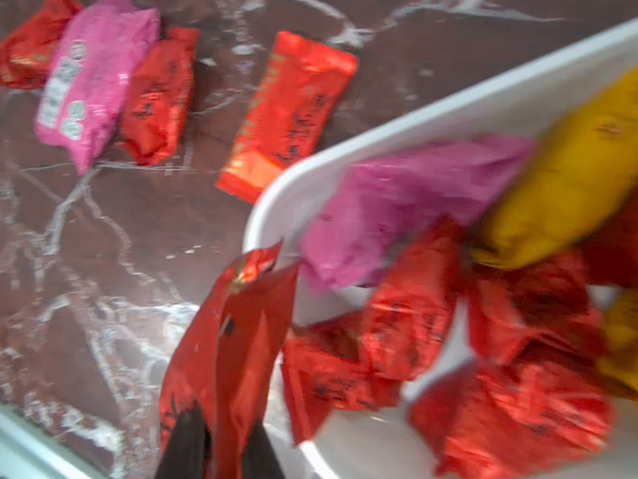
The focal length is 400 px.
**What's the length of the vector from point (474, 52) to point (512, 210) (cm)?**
11.0 cm

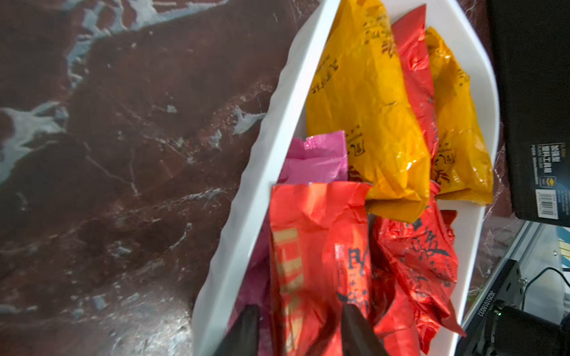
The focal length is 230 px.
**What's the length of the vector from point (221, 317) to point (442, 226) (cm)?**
12.9 cm

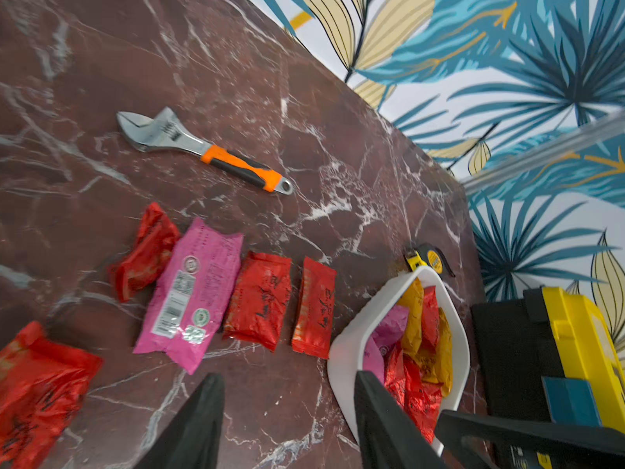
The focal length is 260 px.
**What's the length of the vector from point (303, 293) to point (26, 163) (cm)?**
27.8 cm

